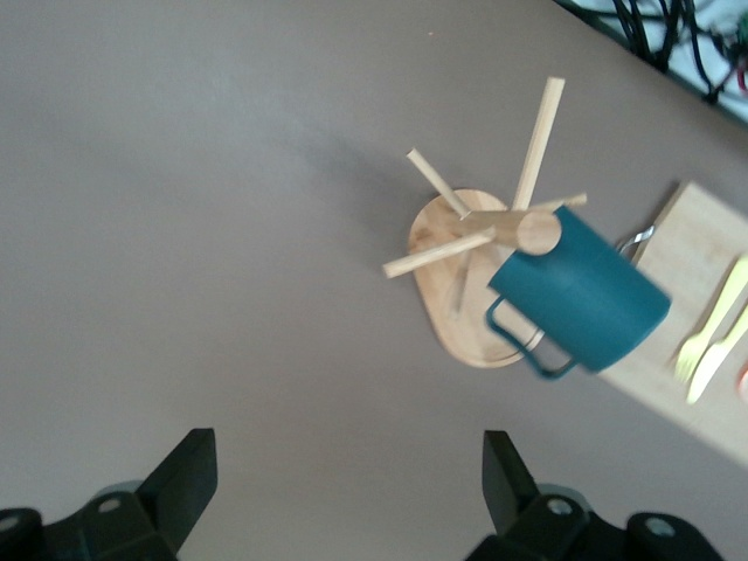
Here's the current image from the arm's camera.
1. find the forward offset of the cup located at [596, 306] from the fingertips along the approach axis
Still 5 in.
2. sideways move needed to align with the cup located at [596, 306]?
It comes to 6 in right.
